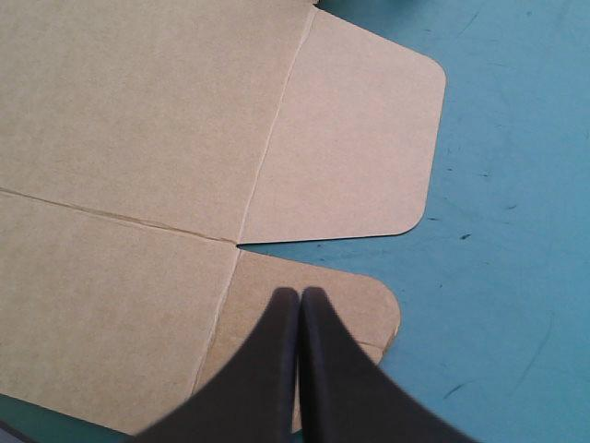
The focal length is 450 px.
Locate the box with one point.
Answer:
(138, 111)

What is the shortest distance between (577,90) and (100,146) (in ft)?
0.946

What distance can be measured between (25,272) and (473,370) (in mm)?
230

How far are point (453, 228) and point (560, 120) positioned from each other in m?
0.098

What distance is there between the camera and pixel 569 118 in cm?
27.0

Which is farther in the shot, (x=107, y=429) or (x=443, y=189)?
(x=443, y=189)

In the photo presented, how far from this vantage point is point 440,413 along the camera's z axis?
0.210 metres

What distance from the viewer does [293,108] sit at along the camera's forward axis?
11.05 inches

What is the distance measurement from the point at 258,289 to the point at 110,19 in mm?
219

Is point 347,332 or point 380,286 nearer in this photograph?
point 347,332

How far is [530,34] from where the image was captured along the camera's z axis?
0.299m

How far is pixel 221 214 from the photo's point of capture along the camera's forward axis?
25.2 cm

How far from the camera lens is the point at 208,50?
0.304 m

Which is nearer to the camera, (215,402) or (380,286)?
(215,402)

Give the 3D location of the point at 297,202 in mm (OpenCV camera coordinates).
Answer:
(2, 1, 253)

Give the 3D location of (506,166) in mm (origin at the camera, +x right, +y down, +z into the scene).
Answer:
(120, -19, 259)

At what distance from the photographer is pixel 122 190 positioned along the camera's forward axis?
25.8 centimetres

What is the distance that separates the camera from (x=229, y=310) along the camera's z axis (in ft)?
0.756
